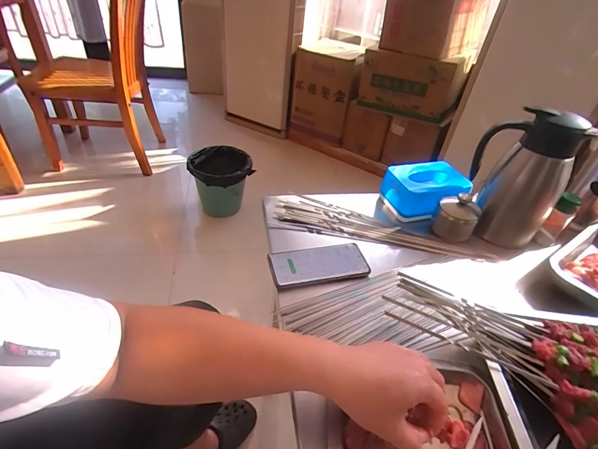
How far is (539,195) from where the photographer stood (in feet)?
2.097

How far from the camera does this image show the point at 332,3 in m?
1.952

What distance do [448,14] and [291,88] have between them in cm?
85.8

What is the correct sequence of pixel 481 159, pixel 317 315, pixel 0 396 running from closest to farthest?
pixel 0 396 → pixel 317 315 → pixel 481 159

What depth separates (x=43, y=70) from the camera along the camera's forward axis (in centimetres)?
190.6

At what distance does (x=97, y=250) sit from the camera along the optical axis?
131.7 centimetres

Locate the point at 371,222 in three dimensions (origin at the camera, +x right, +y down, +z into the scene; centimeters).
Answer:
(14.9, -0.4, 71.0)

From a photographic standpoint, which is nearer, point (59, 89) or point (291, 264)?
point (291, 264)

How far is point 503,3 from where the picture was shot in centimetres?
131.2

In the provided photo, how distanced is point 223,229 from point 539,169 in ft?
4.063

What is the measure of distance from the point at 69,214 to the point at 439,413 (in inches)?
62.96

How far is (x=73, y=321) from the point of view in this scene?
31.4 cm

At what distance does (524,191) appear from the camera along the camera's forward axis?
64.7 cm

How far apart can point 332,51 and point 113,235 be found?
1434 mm

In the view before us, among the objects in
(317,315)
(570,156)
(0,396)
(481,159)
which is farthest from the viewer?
(481,159)

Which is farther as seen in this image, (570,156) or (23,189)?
(23,189)

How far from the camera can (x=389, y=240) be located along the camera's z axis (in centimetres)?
66.4

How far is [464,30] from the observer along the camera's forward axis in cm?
153.5

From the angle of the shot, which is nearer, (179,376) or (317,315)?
(179,376)

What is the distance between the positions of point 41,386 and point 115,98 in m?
1.571

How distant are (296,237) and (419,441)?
394mm

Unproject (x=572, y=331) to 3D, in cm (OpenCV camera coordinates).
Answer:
(36.5, 14.3, 45.6)

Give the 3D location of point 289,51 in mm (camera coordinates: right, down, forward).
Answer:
(-51, -913, 1813)
